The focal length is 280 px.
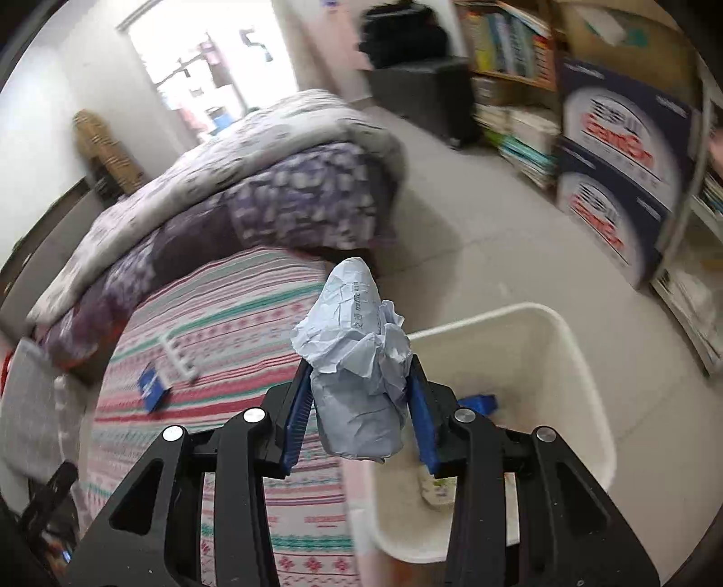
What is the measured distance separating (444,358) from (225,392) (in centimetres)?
27.3

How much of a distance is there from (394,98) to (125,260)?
5.468 feet

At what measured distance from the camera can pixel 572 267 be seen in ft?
1.803

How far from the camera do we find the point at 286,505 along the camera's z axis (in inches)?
8.01

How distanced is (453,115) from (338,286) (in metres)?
1.149

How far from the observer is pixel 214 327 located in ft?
1.259

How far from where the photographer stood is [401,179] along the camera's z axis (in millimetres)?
578

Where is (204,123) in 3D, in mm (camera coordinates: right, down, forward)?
(-1489, -1628, 1967)

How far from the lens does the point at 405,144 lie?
124.7cm

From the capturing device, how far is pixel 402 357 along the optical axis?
100mm

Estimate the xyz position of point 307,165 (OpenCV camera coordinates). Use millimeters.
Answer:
(-102, -246, 483)

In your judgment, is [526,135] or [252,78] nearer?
[526,135]

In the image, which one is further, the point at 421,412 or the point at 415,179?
the point at 415,179

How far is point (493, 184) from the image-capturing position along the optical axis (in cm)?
83.8

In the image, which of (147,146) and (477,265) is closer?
(477,265)

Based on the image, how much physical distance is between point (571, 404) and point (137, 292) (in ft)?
2.876

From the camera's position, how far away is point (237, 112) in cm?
198.6
